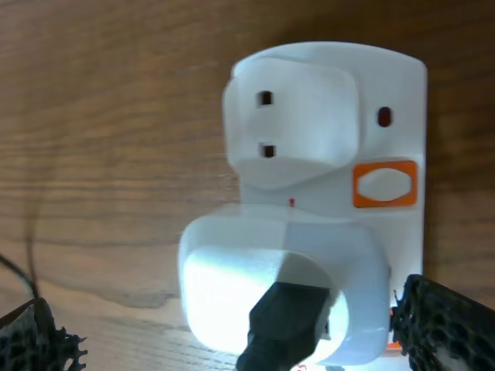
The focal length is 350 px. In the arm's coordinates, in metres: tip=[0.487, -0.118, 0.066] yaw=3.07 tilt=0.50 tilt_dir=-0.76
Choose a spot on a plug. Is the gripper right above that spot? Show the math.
Plug: pixel (289, 313)
Spot straight below the gripper: (241, 285)
Error right in the image ≈ 0.021 m
Error up in the image ≈ 0.005 m (as if seen from straight overhead; perspective puts the point's pixel below the landing spot)
Image right, in the arm's axes = (cos(yaw), sin(yaw)) = (cos(3.07), sin(3.07)) = (-0.997, 0.072)
Image up, in the arm's axes = (-sin(yaw), cos(yaw)) = (-0.072, -0.997)
Move = error right · image right + error up · image up = 0.021 · (-0.997, 0.072) + 0.005 · (-0.072, -0.997) = (-0.021, -0.003) m
Target = tip + move = (0.487, -0.118) + (-0.021, -0.003) = (0.466, -0.121) m
Length of the move = √((-0.021)² + (-0.003)²) = 0.021 m
Lined up (within 0.02 m)? 0.021 ≥ 0.02, so no
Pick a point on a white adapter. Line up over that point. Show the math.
White adapter: pixel (325, 99)
Spot straight below the gripper: (241, 285)
Error right in the image ≈ 0.023 m
Error up in the image ≈ 0.063 m
Image right, in the arm's axes = (cos(yaw), sin(yaw)) = (cos(3.07), sin(3.07)) = (-0.997, 0.072)
Image up, in the arm's axes = (-sin(yaw), cos(yaw)) = (-0.072, -0.997)
Move = error right · image right + error up · image up = 0.023 · (-0.997, 0.072) + 0.063 · (-0.072, -0.997) = (-0.027, -0.061) m
Target = tip + move = (0.487, -0.118) + (-0.027, -0.061) = (0.460, -0.179) m
Length of the move = √((-0.027)² + (-0.061)²) = 0.067 m
Lined up to begin with (within 0.02 m)? 0.067 ≥ 0.02, so no
